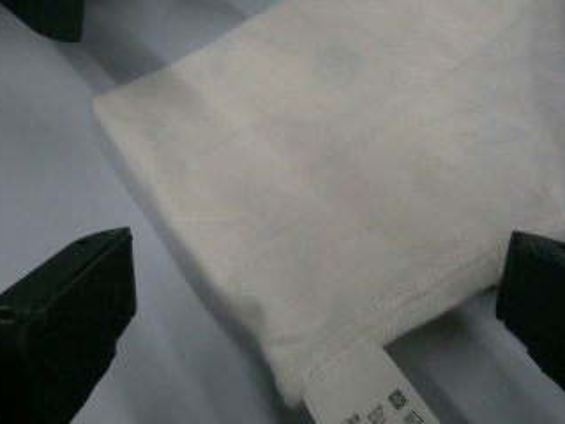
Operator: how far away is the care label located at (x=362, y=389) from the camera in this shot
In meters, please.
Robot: 0.078 meters
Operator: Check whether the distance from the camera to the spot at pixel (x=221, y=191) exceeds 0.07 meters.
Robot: yes
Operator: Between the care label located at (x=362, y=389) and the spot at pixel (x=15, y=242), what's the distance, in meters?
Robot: 0.127 meters
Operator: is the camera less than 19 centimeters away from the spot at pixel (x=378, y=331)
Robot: yes
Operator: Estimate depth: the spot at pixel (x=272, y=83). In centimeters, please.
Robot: 15.1 centimeters
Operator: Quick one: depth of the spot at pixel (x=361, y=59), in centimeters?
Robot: 15.3 centimeters
